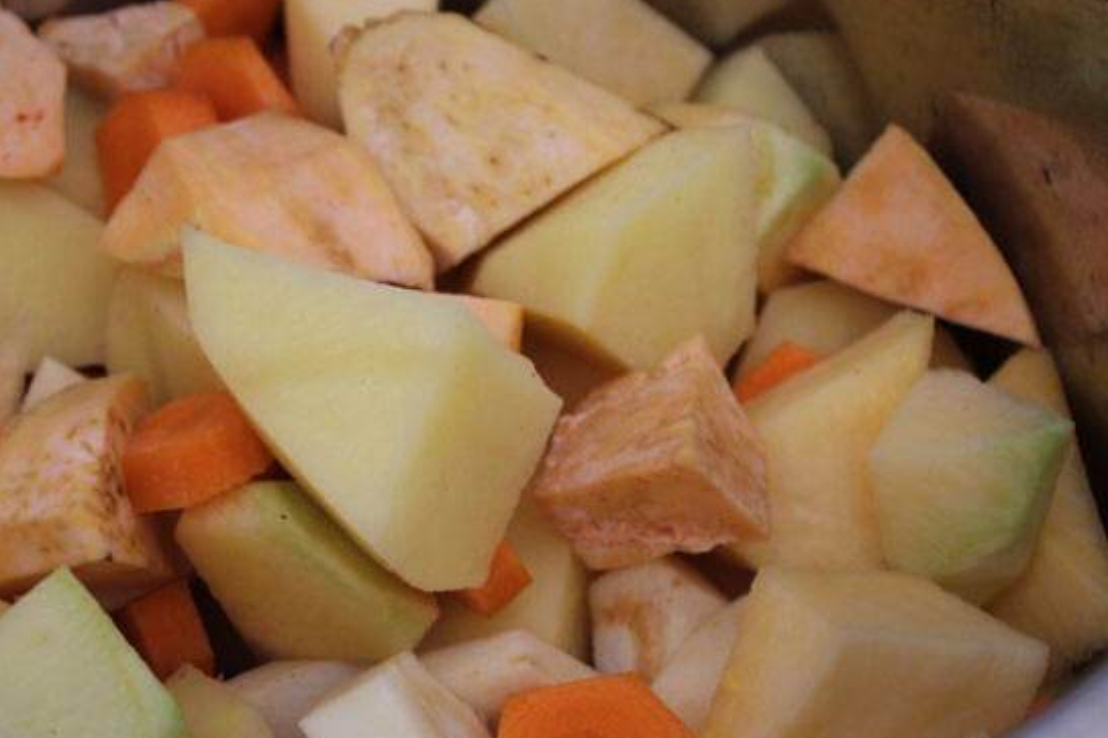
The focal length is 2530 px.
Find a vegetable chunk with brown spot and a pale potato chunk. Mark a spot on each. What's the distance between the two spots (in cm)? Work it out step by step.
Vegetable chunk with brown spot: pixel (474, 127), depth: about 37.7 cm
Pale potato chunk: pixel (270, 202), depth: about 36.6 cm
Difference across the image: about 3.2 cm
Depth difference = 37.7 - 36.6 = 1.1 cm
Distance = sqrt(difference across the image^2 + depth difference^2) = sqrt(3.2^2 + 1.1^2) = 3.4 cm
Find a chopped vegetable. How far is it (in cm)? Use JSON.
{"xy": [843, 702], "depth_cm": 31.4}
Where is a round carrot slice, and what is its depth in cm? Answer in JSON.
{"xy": [190, 453], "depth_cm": 34.1}
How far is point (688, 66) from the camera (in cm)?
41.4
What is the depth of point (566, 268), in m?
0.366
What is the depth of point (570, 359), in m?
0.379
